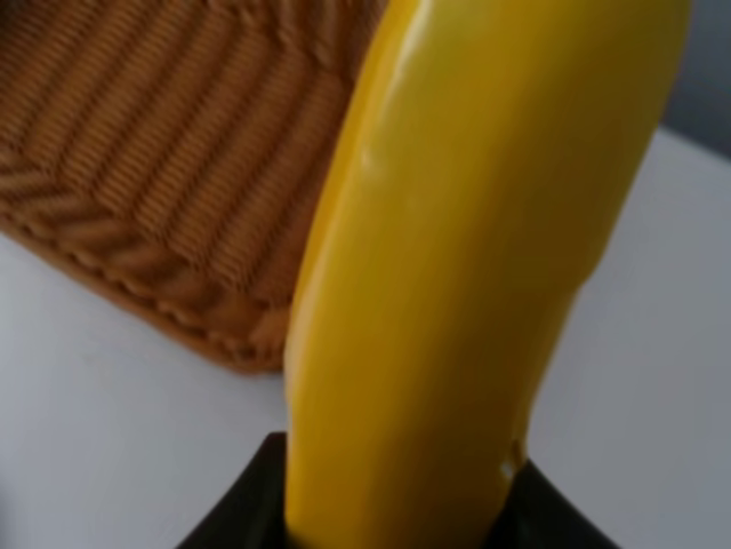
Query: Which of point [315, 101] and point [523, 324] is at the greater distance from the camera? Reply in plain English.
Result: When point [315, 101] and point [523, 324] are compared by camera distance, the farther is point [315, 101].
Query: Quick one: depth of point [668, 286]? Reply in plain English.
Result: Point [668, 286] has a depth from the camera of 0.363m.
Query: Nearer to camera: point [722, 335], or point [395, 299]? Reply in plain English.
Result: The nearer to the camera, of point [722, 335] and point [395, 299], is point [395, 299].
Query: Point [578, 382] vs point [603, 80]: is the first one nearer the camera? Reply YES or NO.
Result: NO
